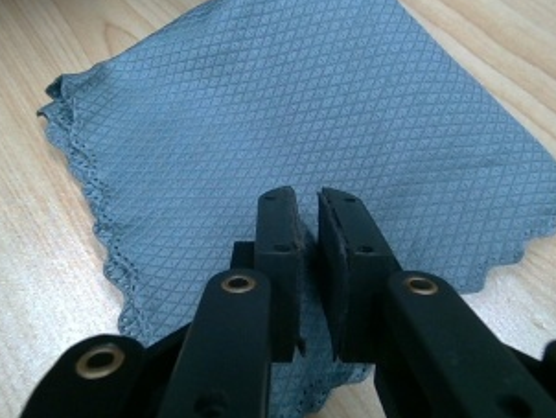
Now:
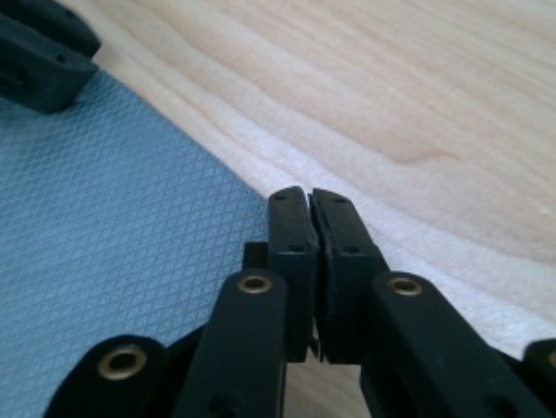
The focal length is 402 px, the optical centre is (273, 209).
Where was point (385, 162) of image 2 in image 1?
out of view
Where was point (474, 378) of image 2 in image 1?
on the gripper
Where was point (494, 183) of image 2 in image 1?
out of view
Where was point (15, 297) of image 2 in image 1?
[267, 159]
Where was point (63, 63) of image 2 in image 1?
moved
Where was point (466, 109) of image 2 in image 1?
out of view
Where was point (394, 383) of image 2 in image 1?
on the gripper
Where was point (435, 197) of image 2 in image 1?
out of view
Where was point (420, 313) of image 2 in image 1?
on the gripper
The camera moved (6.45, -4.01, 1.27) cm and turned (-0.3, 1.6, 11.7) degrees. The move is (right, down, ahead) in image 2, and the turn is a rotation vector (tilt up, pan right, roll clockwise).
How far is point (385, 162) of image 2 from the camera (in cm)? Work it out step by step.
In image 1: out of view, so can't triangulate
Estimated depth ≈ 12.5 cm
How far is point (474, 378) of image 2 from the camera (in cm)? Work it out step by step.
In image 1: it moves with the camera, so can't triangulate
Estimated depth ≈ 4.8 cm
